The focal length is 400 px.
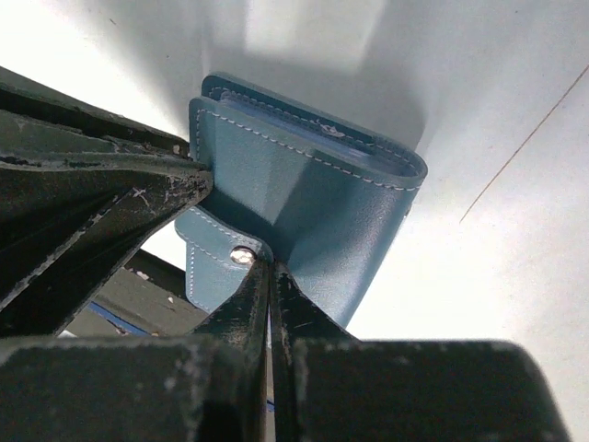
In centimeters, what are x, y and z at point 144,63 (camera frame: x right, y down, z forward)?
(-5.3, -5.6, 13.6)

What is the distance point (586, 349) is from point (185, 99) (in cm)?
16.2

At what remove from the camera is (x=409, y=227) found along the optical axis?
0.445 feet

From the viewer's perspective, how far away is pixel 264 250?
0.464ft

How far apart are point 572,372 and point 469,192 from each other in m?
0.08

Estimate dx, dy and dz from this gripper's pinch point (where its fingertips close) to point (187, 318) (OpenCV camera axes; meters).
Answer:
(-0.052, 0.038, 0.074)

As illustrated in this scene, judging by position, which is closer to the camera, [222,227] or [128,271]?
[222,227]

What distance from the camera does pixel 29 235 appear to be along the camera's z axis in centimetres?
9.1

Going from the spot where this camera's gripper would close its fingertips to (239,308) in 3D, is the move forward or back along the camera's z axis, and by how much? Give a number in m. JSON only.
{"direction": "back", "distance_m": 0.054}

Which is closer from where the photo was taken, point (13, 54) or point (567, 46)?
point (567, 46)

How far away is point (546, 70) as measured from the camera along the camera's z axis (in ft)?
0.32

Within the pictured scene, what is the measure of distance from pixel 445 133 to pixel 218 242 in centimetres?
8.6

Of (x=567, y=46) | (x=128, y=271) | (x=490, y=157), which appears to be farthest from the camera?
(x=128, y=271)

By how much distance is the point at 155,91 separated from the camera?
0.464ft

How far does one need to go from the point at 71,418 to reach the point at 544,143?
0.12 metres

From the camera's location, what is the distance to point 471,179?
0.388ft

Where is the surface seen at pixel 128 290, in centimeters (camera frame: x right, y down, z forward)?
(-9.9, 4.1, 23.0)

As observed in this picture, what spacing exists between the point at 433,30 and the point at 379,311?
10.6 centimetres

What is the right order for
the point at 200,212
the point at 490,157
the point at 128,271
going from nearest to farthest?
1. the point at 490,157
2. the point at 200,212
3. the point at 128,271

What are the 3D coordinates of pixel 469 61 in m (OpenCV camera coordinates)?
(0.044, -0.040, 0.101)

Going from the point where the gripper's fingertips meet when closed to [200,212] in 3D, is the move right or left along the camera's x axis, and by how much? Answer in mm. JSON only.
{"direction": "left", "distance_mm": 25}

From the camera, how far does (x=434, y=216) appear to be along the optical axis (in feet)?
0.43

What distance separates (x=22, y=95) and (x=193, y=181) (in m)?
0.05

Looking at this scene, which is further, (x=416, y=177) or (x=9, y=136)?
(x=416, y=177)

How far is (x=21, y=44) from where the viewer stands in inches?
5.98

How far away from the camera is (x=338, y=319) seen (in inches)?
5.85

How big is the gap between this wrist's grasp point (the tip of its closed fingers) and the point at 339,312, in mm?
30
